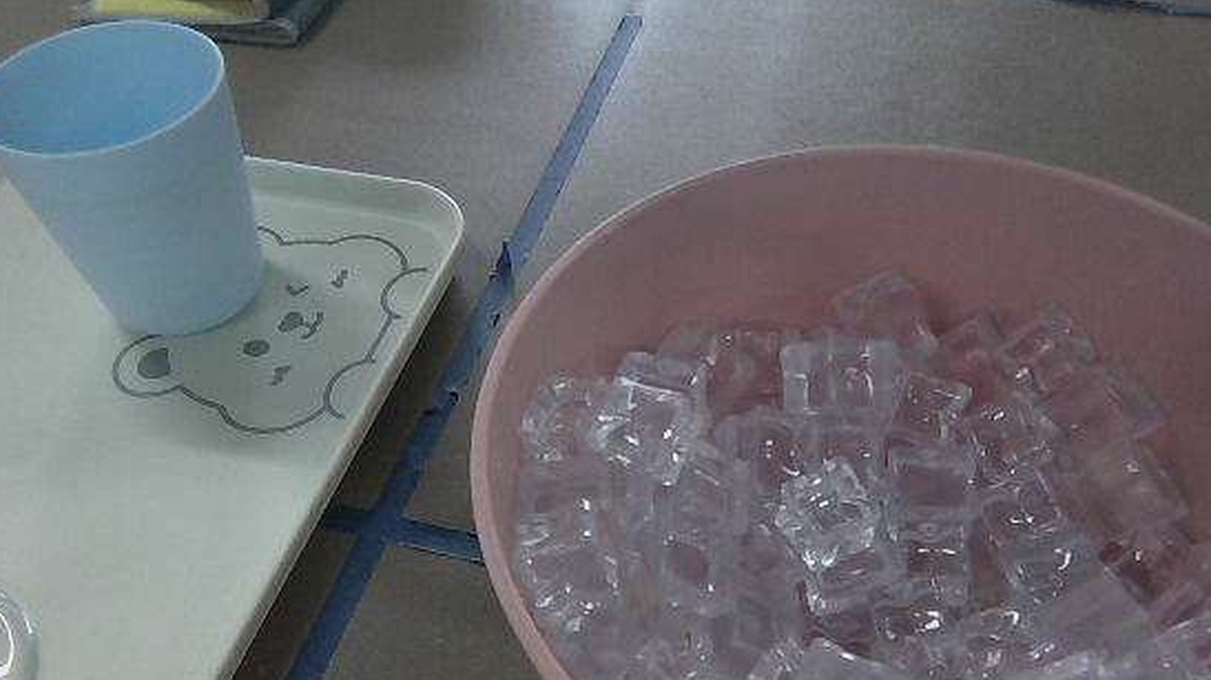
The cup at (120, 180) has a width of 72 mm.
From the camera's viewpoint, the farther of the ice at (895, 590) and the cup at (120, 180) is the cup.
